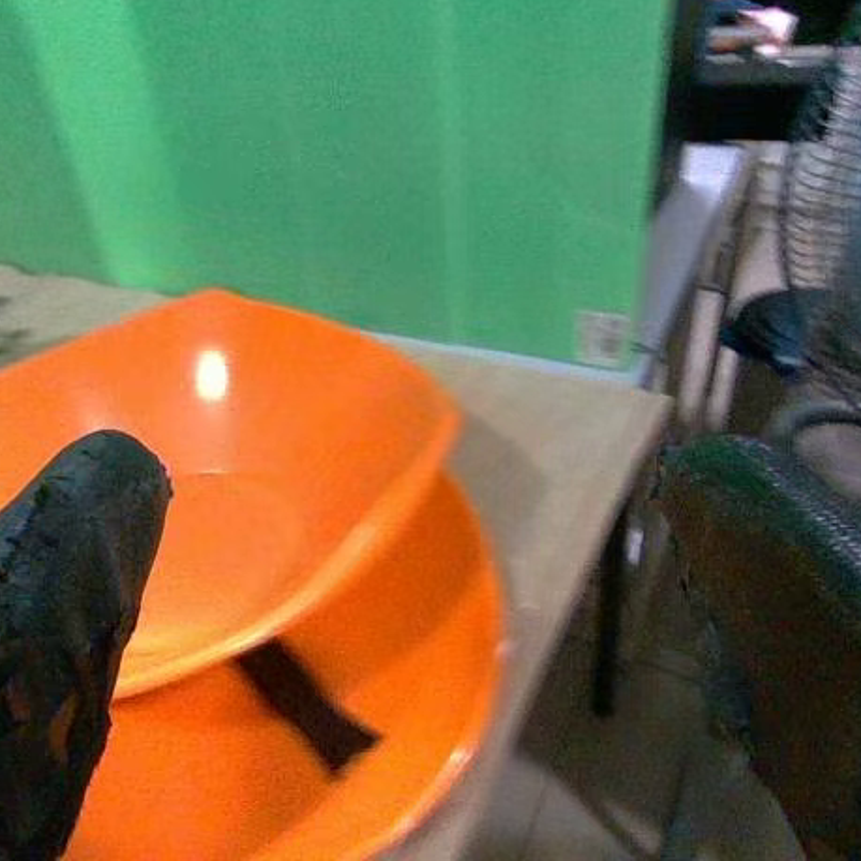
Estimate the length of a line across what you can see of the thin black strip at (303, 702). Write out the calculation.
Real size ≈ 1.5 cm
Edge pixels: (283, 721), (322, 686)
Size in pixels = √((322 − 283)² + (721 − 686)²) = 52 px
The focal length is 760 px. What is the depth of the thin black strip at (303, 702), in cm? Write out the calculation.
Depth = focal length × real size ÷ size in pixels = 760 × 1.5 ÷ 52 = 21.9 cm
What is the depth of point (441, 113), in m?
0.326
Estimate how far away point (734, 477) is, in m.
0.084
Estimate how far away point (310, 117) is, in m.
0.362
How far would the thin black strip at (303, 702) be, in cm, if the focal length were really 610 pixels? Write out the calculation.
Depth = focal length × real size ÷ size in pixels = 610 × 1.5 ÷ 52 = 17.6 cm
